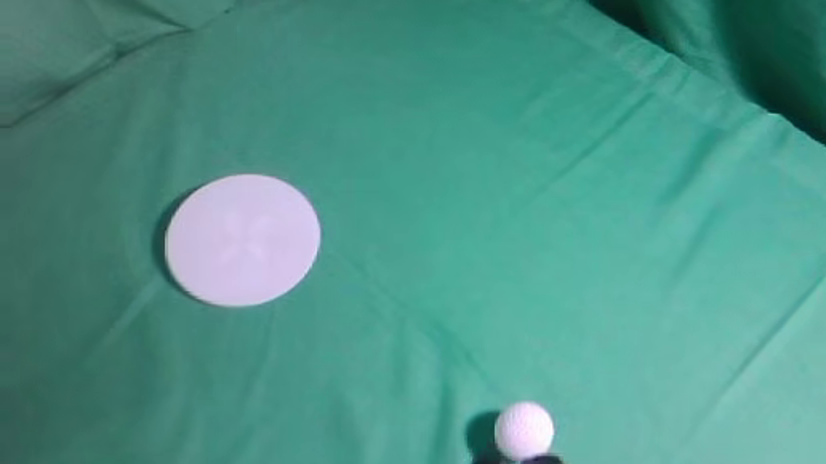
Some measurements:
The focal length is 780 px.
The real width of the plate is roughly 12.6 centimetres.
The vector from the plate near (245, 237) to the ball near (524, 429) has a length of 29.2 centimetres.
